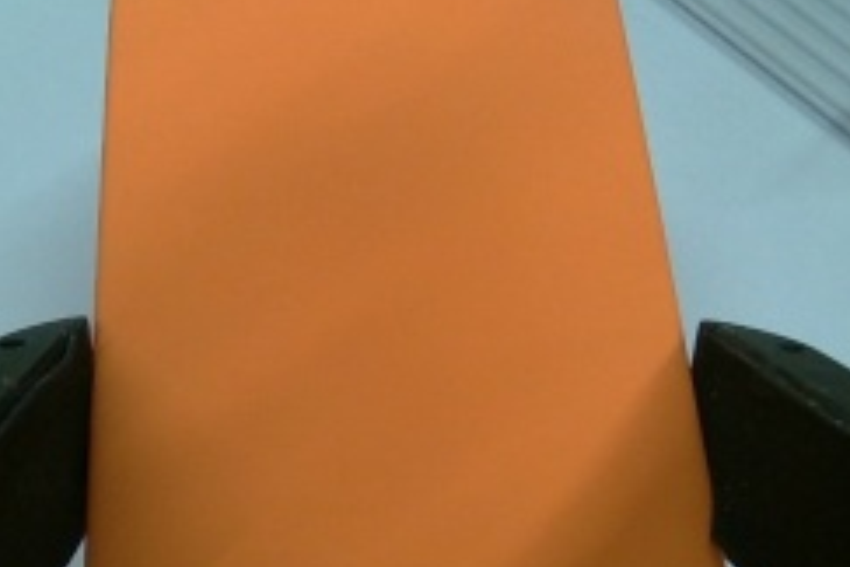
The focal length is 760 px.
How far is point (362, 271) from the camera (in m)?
0.09
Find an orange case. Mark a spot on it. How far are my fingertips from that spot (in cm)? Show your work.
Where the fingertips would meet: at (410, 378), depth ≈ 11.2 cm
Orange case: at (400, 547), depth ≈ 8.6 cm
Forward = object depth - fingertip depth = 8.6 - 11.2 = -2.6 cm
Right of the fingertips ≈ -0.3 cm
Down from the fingertips ≈ 1.9 cm
Straight-line distance = √(forward² + right² + down²) = √((-2.6)² + (-0.3)² + 1.9²) = 3.2 cm
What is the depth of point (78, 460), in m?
0.09
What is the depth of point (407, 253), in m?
0.09
